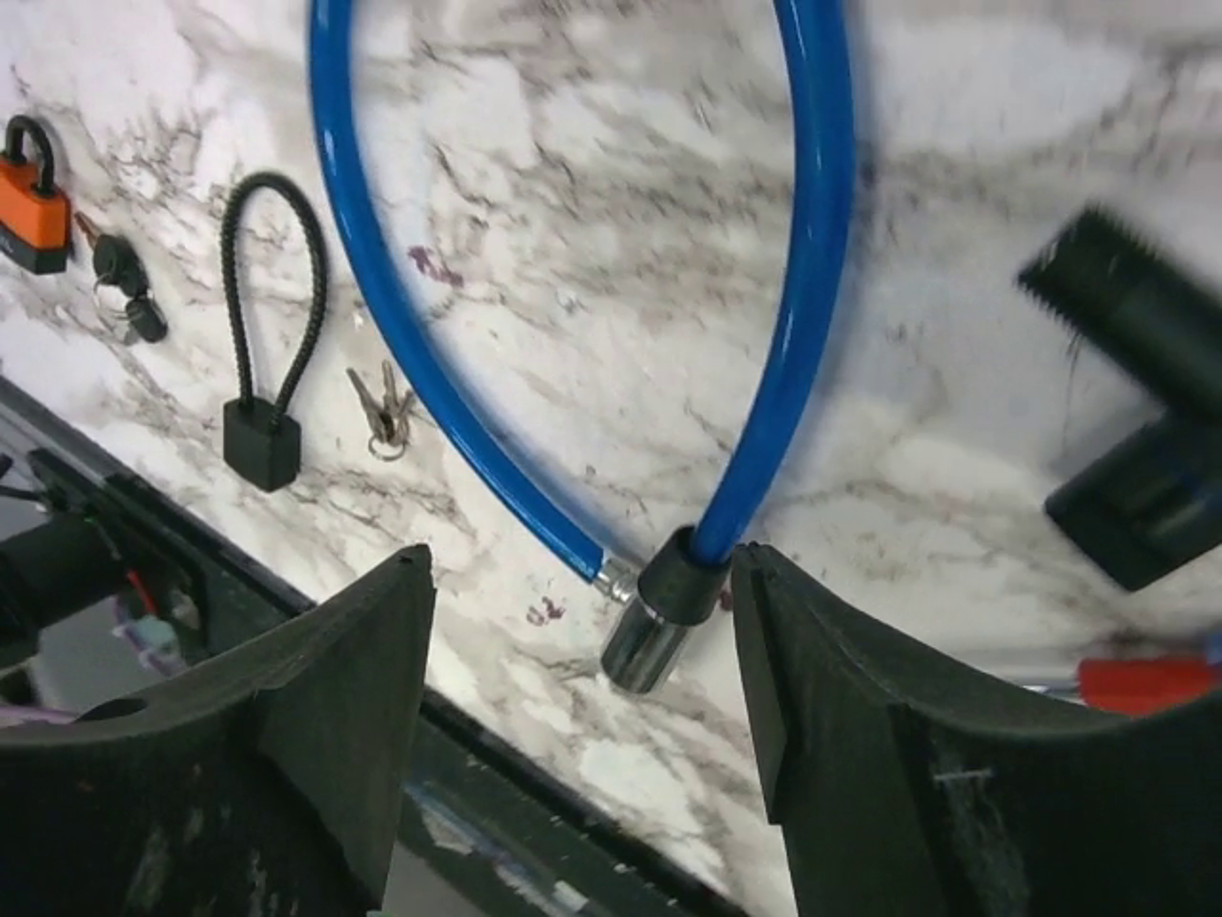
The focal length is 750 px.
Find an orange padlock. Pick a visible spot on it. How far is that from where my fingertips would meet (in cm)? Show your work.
Where the fingertips would meet: at (587, 562), depth ≈ 14.9 cm
Orange padlock: at (35, 211), depth ≈ 36.0 cm
Forward = object depth - fingertip depth = 36.0 - 14.9 = 21.1 cm
Right of the fingertips ≈ -27.7 cm
Down from the fingertips ≈ -14.3 cm
Straight-line distance = √(forward² + right² + down²) = √(21.1² + (-27.7)² + (-14.3)²) = 37.6 cm
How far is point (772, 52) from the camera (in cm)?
16.7
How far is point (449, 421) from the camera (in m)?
0.257
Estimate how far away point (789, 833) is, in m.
0.104
